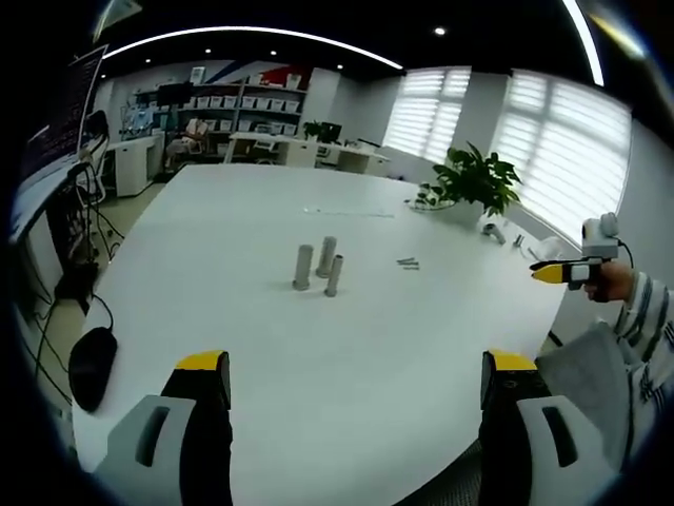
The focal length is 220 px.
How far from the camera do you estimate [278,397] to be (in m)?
0.175

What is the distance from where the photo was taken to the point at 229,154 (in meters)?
2.618

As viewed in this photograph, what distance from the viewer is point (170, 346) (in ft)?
0.562

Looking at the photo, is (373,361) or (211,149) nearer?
(373,361)

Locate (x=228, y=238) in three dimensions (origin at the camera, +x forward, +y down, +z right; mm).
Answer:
(375, -34, -234)

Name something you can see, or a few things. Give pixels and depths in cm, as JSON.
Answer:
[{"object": "white table", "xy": [348, 336], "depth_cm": 26.5}]

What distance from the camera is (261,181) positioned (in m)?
0.715

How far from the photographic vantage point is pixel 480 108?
2150 mm

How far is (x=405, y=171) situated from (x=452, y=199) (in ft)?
9.997

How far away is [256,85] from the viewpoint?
3427 millimetres

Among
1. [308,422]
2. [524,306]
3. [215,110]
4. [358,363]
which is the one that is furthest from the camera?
[215,110]

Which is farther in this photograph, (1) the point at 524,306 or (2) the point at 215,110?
(2) the point at 215,110

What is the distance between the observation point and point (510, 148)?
193.8 centimetres

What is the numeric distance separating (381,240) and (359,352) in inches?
12.78

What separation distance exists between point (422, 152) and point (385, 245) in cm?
340.1

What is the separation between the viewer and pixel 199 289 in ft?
0.838

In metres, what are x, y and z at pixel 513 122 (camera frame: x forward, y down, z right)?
(1.813, -1.633, 1.964)

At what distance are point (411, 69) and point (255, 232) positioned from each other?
4.814 meters
